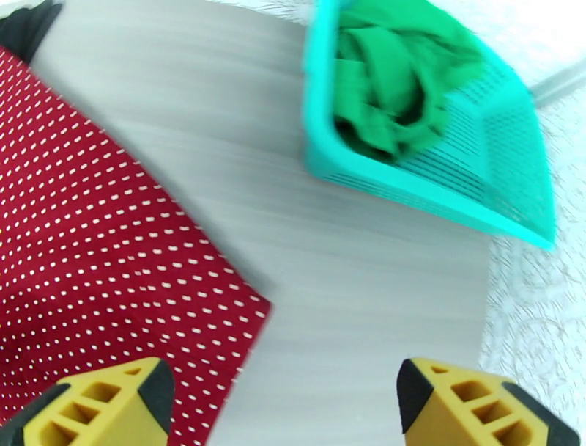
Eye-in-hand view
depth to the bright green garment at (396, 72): 10.0 inches
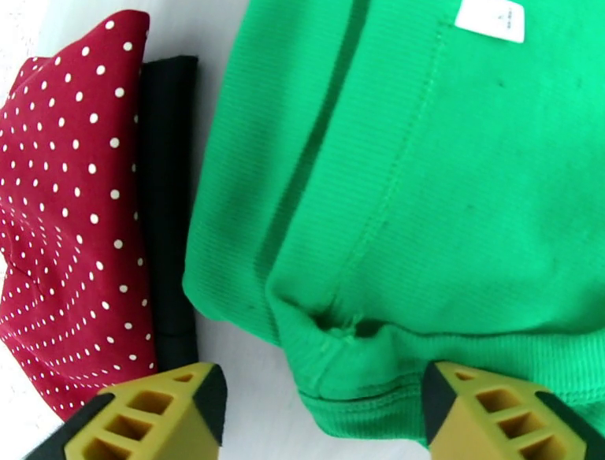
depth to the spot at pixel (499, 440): 1.8 inches
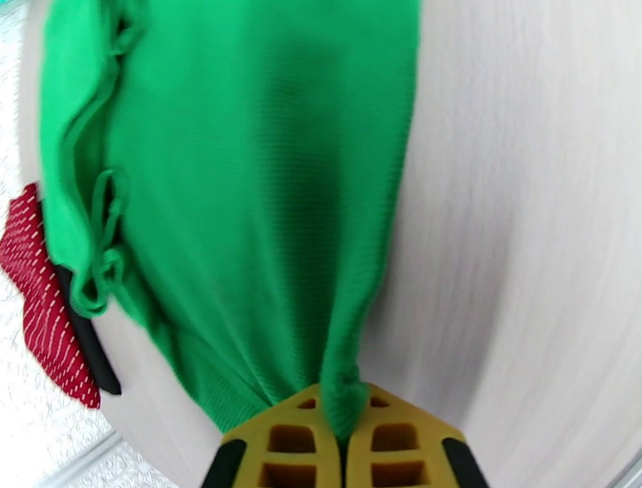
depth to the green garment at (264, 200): 4.1 inches
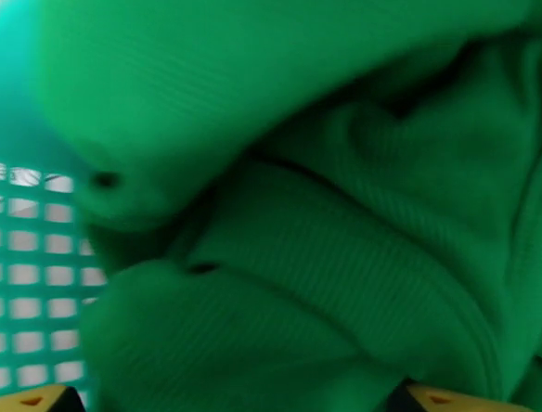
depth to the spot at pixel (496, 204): 3.0 inches
